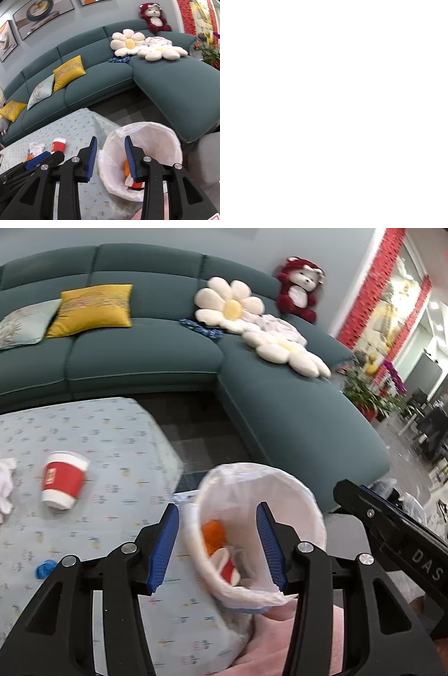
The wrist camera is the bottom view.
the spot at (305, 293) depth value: 135.1cm.
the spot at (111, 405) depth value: 42.9cm.
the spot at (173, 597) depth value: 23.3cm.
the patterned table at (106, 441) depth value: 36.1cm.
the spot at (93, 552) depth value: 23.4cm.
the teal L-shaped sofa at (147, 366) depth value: 77.2cm.
